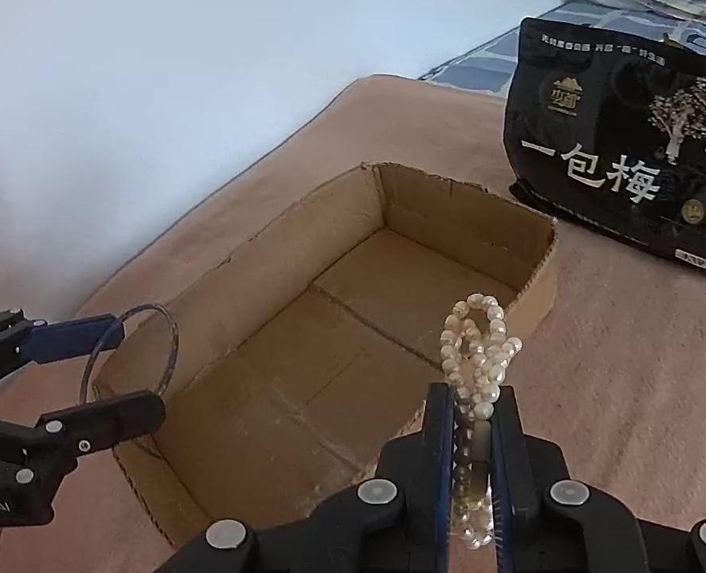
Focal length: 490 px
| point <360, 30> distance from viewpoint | 22.8 inches |
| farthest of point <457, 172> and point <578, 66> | point <457, 172> |
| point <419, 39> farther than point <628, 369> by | 16.1 inches |
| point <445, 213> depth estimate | 13.1 inches |
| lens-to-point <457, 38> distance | 28.2 inches |
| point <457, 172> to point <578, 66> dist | 6.5 inches |
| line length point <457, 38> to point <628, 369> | 25.8 inches |
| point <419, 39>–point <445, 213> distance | 18.0 inches |
